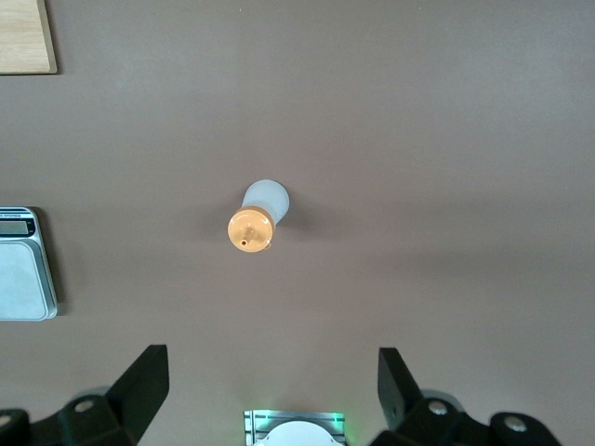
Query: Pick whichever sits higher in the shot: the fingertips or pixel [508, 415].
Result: The fingertips.
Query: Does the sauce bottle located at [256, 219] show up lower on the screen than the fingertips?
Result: No.
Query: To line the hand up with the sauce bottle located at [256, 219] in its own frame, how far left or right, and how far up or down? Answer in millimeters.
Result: Left by 37 millimeters; up by 36 millimeters.
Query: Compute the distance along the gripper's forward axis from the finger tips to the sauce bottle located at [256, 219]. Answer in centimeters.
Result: Roughly 25.7 centimeters.
